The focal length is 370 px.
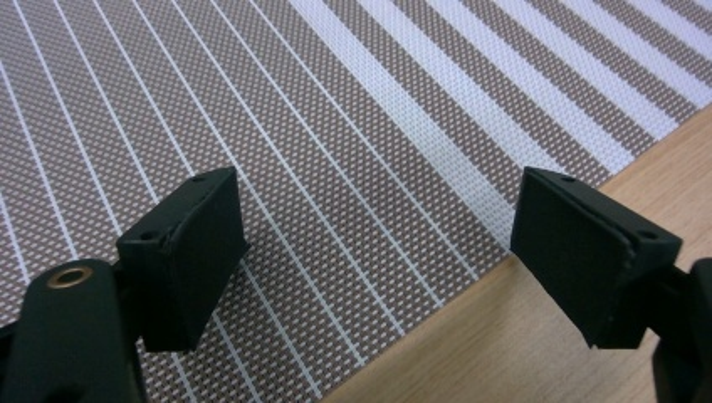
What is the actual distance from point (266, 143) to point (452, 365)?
0.110 meters

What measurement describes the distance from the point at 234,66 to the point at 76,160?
0.078 metres

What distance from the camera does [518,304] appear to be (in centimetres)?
12.7

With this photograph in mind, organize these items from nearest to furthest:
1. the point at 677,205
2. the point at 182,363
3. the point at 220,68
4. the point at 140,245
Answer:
the point at 140,245
the point at 182,363
the point at 677,205
the point at 220,68

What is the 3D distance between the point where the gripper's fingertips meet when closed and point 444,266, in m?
0.046

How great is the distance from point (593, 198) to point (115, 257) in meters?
0.156

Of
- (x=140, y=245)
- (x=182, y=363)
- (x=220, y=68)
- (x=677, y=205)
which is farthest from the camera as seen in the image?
(x=220, y=68)

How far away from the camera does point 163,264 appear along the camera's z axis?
69 mm

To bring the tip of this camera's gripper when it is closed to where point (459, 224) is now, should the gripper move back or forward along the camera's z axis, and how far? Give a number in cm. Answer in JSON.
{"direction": "forward", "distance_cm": 3.1}

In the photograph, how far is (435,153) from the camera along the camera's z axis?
0.151 m

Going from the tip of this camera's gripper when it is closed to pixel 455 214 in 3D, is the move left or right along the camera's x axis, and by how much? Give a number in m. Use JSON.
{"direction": "right", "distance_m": 0.034}

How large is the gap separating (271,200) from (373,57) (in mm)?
84

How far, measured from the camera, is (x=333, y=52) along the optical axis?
173 millimetres

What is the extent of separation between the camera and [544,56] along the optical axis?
0.563 feet

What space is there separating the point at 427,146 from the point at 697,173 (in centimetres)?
11.0

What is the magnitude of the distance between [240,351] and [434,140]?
10.9 centimetres

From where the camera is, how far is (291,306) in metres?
0.128

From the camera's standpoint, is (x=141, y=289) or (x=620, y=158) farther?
(x=620, y=158)

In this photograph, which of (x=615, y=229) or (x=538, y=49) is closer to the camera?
(x=615, y=229)

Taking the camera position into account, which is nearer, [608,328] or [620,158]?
[608,328]

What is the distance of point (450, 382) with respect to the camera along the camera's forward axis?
117mm

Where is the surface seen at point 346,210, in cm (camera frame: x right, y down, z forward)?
(-0.4, 0.3, 14.1)

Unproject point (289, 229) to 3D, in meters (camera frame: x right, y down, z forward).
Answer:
(-0.025, 0.010, 0.139)

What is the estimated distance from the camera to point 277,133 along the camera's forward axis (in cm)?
15.5

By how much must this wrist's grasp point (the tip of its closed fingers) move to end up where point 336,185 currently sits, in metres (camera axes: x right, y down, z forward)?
(-0.012, -0.002, 0.038)

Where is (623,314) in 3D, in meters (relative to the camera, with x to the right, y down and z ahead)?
(0.054, 0.023, 0.074)

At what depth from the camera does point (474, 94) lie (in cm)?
16.3
